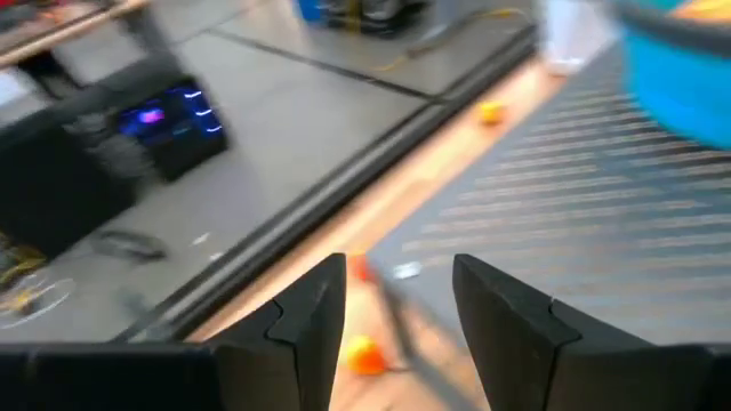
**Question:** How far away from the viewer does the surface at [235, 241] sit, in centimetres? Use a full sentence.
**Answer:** The estimated depth of the surface at [235, 241] from the camera is 172.1 cm.

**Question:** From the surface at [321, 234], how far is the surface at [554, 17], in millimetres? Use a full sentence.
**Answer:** The segment joining the surface at [321, 234] and the surface at [554, 17] has a length of 438 mm.

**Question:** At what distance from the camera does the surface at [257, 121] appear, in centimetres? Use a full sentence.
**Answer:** The camera sees the surface at [257, 121] at a depth of 252.4 cm.

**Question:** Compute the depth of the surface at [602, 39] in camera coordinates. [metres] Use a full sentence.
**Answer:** The surface at [602, 39] has a depth from the camera of 0.499 m.

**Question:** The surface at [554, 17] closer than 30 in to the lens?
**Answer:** yes

